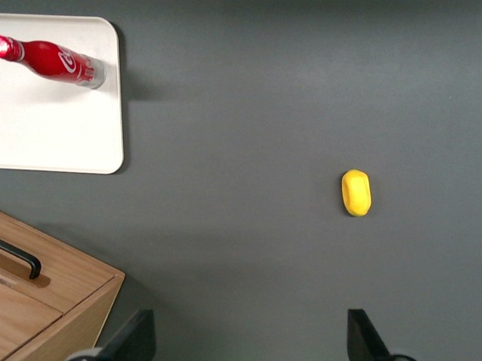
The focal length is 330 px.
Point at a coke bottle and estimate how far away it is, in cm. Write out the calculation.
Location: (52, 61)
Endpoints: (42, 77), (53, 43)
Apparent size = sqrt((53 - 42)**2 + (77 - 43)**2) = 36 px
Actual size ~ 5.0 cm
Depth = focal length * actual size / apparent size = 330 * 5.0 / 36 = 45.8 cm
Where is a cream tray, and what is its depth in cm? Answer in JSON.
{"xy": [52, 128], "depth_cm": 59.5}
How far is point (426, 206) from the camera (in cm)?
58.9
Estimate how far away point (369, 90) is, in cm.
55.3
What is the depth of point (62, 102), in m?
0.58
